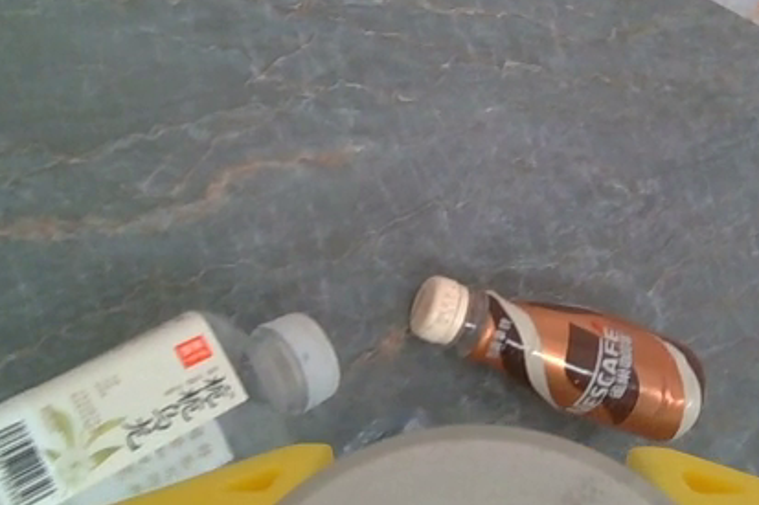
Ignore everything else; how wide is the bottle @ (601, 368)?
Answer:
Around 4.8 centimeters
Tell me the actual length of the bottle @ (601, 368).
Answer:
Around 16.4 centimeters
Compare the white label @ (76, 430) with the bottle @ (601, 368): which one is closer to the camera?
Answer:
The white label
